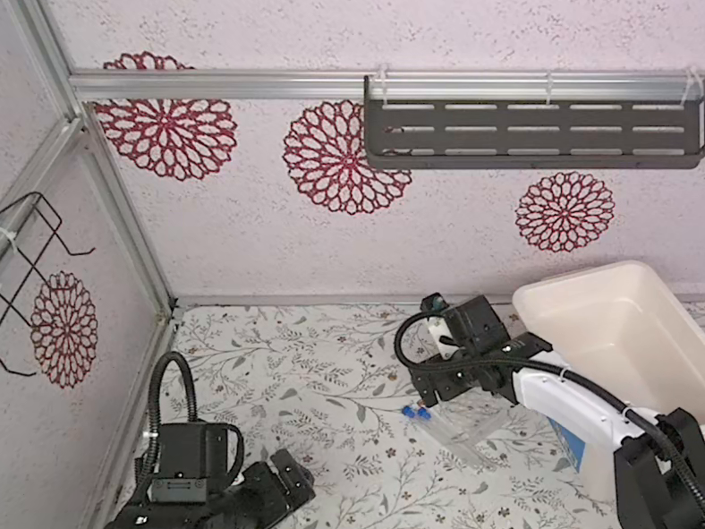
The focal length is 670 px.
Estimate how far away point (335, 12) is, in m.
0.889
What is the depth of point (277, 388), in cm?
110.9
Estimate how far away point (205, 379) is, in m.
1.128
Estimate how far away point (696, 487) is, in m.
0.659
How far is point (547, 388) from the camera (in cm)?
74.2
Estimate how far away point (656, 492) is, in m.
0.636
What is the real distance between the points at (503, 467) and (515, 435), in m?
0.061
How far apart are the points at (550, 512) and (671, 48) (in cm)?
67.6
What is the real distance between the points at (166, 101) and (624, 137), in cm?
67.4
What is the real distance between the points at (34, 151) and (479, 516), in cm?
79.4
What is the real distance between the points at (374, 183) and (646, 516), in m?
0.717
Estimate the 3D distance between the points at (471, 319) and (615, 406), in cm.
23.1
